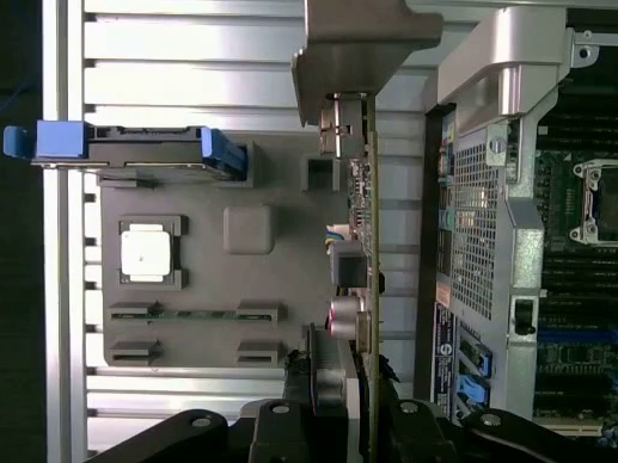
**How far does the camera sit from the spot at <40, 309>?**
128.2 cm.

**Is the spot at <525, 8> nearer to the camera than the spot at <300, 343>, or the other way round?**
The spot at <525, 8>.

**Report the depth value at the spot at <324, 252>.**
42.4 cm.

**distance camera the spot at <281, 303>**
42.5 cm.

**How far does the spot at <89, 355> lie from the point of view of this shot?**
43.4 cm.

